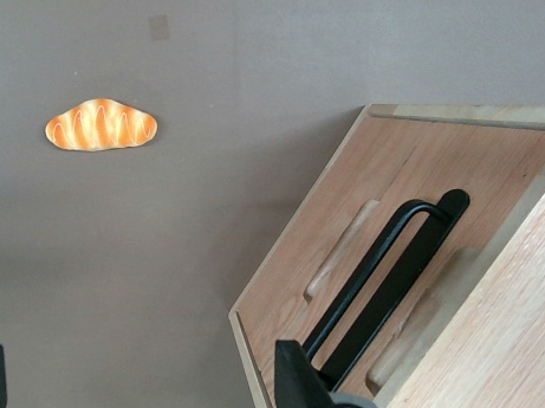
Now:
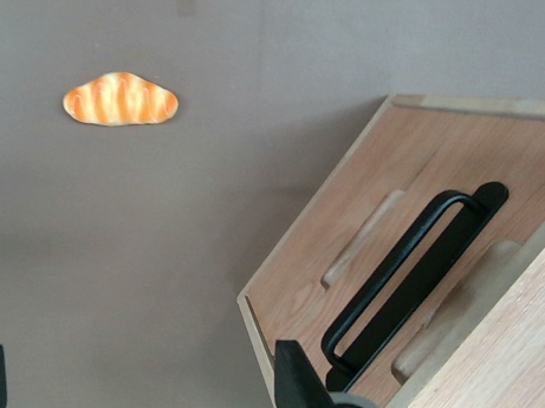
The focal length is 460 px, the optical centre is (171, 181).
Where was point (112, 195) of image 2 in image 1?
[99, 218]
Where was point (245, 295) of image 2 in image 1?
[235, 310]
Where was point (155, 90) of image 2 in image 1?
[134, 114]
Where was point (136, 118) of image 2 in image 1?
[117, 142]
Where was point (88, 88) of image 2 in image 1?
[68, 116]
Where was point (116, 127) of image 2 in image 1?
[98, 151]
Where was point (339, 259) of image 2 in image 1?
[321, 271]
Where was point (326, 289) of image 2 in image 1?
[309, 301]
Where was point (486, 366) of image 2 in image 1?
[454, 373]
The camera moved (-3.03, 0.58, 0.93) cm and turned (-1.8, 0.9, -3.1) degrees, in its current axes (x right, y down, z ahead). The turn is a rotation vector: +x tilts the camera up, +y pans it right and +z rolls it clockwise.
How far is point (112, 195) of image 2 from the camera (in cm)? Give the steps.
Match in image 1: (99, 218)
Lens distortion: small
With the camera's turn undone = (99, 218) rotated by (1.8, -0.9, 3.1) degrees = (90, 199)
Disparity in x = 90 - 112 = -22 px
Pixels from centre = 90 - 171 = -81 px
Depth = (focal length * move right - pixels from centre * move ahead) / disparity = (460 * (-3.03) - (-81) * 0.93) / (-22) = (-1393.8 - (-75.33)) / (-22) = -1318.47 / (-22) = 59.9 cm
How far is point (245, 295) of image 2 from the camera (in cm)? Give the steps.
Match in image 1: (235, 310)
Lens distortion: small
With the camera's turn undone = (235, 310) rotated by (1.8, -0.9, 3.1) degrees = (221, 297)
Disparity in x = 221 - 245 = -24 px
Pixels from centre = 221 - 171 = 50 px
Depth = (focal length * move right - pixels from centre * move ahead) / disparity = (460 * (-3.03) - 50 * 0.93) / (-24) = (-1393.8 - 46.5) / (-24) = -1440.3 / (-24) = 60.0 cm
